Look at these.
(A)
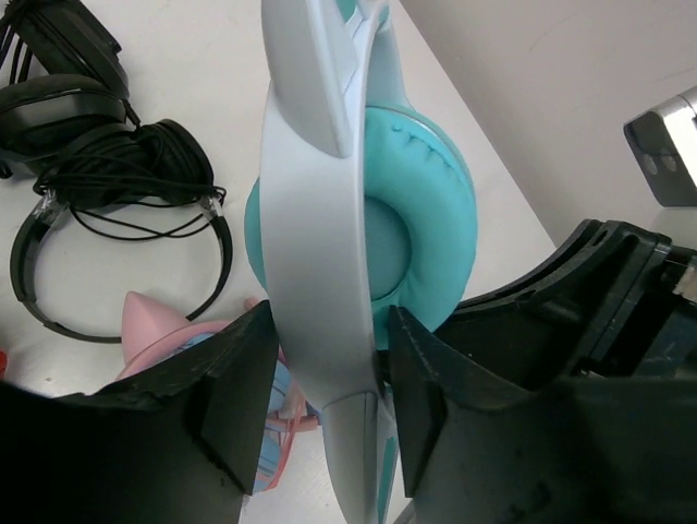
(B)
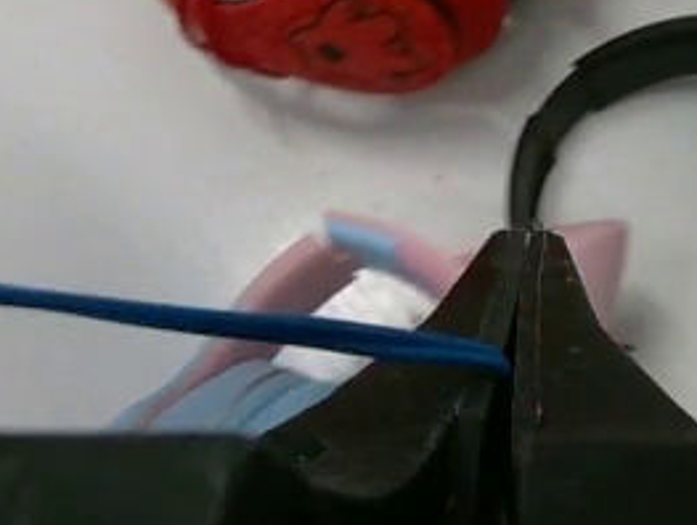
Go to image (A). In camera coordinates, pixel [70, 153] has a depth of 28.8 centimeters.
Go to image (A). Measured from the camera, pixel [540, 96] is 59.1 centimeters away.
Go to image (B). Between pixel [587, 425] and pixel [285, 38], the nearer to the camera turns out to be pixel [587, 425].
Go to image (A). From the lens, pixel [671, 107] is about 15.1 centimeters away.
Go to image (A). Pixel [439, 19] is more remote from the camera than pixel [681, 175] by 47.9 centimeters.
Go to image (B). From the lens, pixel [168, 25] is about 41.2 centimeters away.
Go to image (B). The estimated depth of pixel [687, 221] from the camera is 31.9 centimeters.
